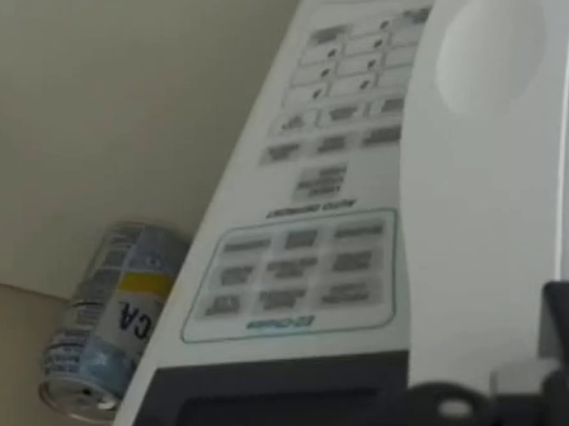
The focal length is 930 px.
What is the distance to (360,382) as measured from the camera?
22.9 cm

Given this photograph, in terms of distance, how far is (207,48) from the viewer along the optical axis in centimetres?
48.8

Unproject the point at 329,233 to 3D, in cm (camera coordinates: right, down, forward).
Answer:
(1.3, 0.6, 27.4)

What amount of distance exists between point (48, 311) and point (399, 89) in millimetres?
453

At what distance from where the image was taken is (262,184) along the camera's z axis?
1.003ft

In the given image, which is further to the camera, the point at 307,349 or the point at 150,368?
the point at 150,368

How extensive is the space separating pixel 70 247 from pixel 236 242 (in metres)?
0.39

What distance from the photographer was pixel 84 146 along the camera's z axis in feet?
1.88

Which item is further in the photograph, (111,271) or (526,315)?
(111,271)

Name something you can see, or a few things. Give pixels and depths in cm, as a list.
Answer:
- control panel (306, 175): 29.9 cm

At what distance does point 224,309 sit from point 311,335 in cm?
3.3

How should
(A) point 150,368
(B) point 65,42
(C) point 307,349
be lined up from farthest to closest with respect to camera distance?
(B) point 65,42 → (A) point 150,368 → (C) point 307,349

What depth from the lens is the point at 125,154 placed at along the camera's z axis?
0.57 meters

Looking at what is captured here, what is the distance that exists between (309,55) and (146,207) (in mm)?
269

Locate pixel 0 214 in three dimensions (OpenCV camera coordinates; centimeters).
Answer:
(-18.4, 0.2, 64.7)

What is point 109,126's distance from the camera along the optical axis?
55.3 cm

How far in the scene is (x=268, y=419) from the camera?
235 mm

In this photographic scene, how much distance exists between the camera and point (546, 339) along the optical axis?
0.488 feet
